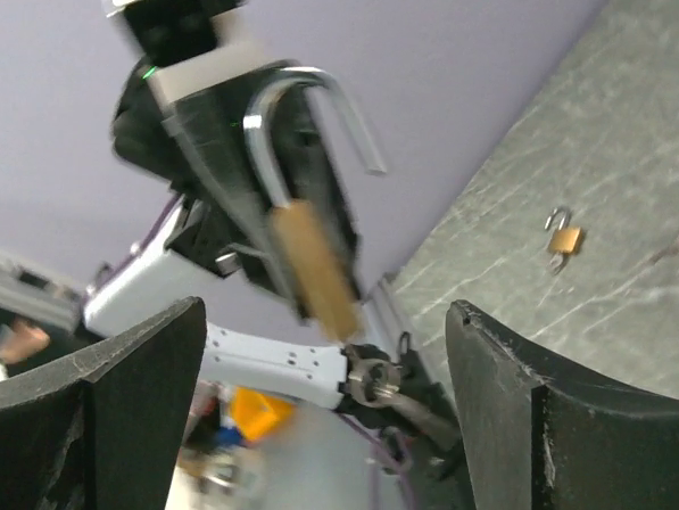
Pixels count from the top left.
**Say the depth of pixel (640, 230). Give it in cm.**
52.3 cm

**Camera distance of pixel (574, 402)? Give it in cm.**
6.6 cm

**I'd like to know the distance between pixel (249, 428) and pixel (576, 436). Give it in cm.**
103.5 cm

**Checking: how far is pixel (249, 428) from my camera right now? Give it in cm.**
102.0 cm

**Could you check if pixel (576, 436) is closer to the camera than 4 cm?**
No

**Pixel (402, 290) from pixel (640, 230), distance? Give it in cm.**
41.0 cm

**For this image, determine the depth of pixel (402, 290). Give it in cm.**
86.0 cm

